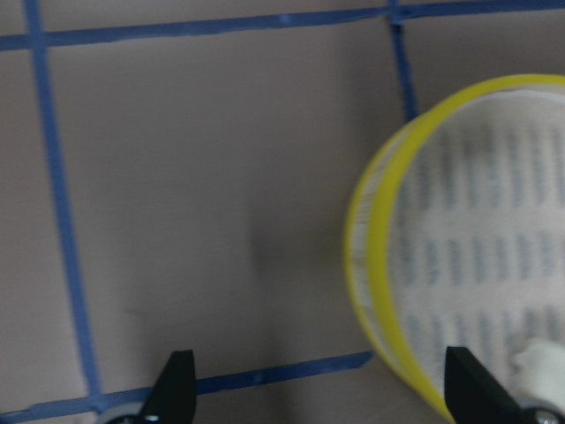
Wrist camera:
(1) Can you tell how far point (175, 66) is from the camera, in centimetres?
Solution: 27.8
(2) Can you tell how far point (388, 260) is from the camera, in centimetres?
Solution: 26.5
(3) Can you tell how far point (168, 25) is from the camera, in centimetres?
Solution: 27.9
